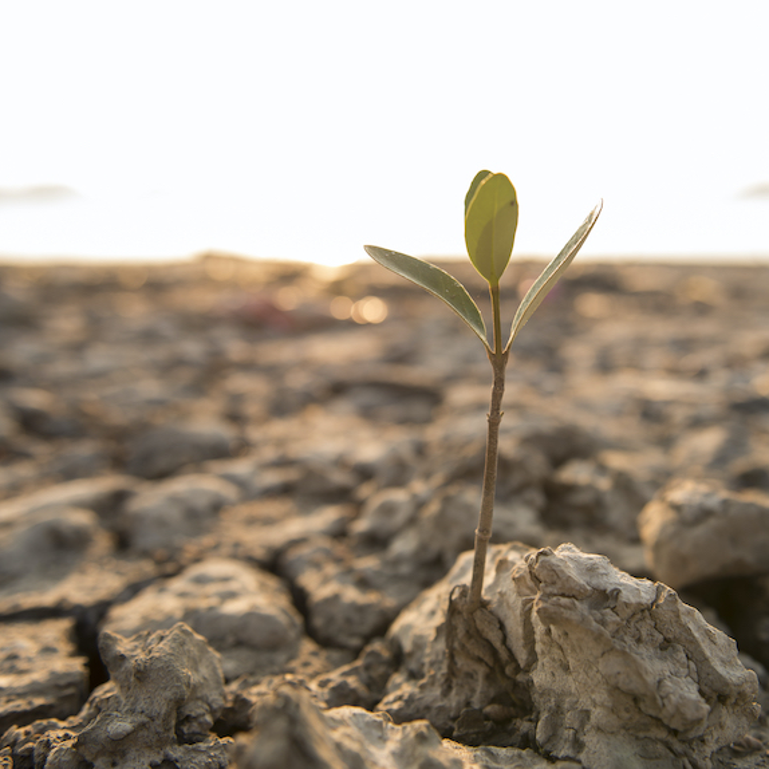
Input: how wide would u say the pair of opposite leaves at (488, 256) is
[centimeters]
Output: 7.7
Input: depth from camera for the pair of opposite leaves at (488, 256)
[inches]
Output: 10.0
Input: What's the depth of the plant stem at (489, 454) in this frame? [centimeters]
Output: 28.0
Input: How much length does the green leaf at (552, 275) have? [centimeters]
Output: 6.2
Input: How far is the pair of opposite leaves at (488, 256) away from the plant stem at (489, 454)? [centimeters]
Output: 7.6
